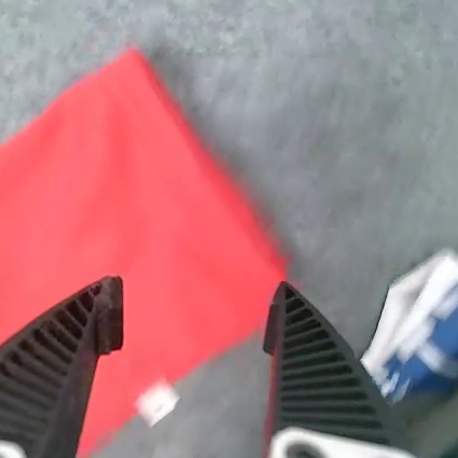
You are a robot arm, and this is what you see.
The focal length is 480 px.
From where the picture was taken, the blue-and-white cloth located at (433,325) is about 0.23 metres away.
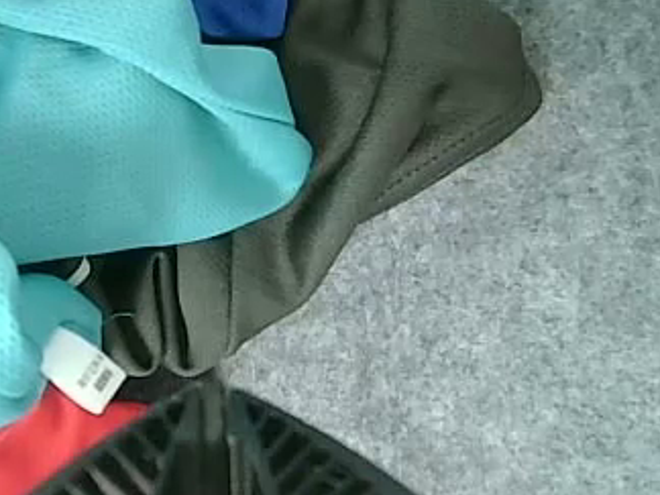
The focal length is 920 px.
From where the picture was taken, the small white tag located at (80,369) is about 0.16 metres away.
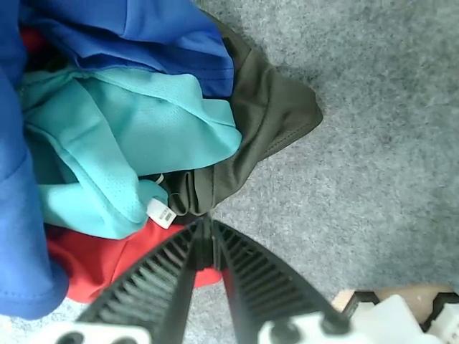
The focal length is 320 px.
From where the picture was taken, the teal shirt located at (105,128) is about 0.15 metres away.
